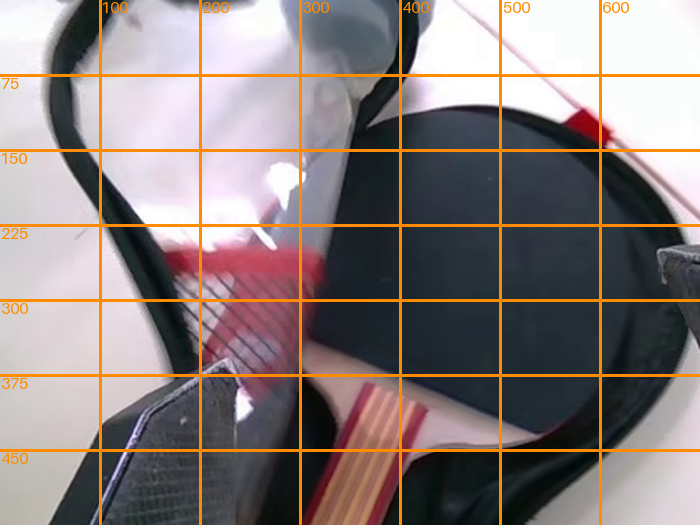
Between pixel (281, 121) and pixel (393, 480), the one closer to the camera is pixel (393, 480).
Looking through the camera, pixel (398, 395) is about 24.8 centimetres away.
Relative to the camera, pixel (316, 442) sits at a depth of 23.5 centimetres.
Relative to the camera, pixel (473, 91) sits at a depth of 35.4 centimetres.
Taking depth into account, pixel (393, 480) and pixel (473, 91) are 21.6 centimetres apart.
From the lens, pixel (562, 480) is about 23.4 centimetres away.
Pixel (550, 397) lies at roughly 25.3 centimetres from the camera.
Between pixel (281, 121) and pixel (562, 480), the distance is 20.5 centimetres.
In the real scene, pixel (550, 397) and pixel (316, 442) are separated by 9.4 centimetres, point to point.
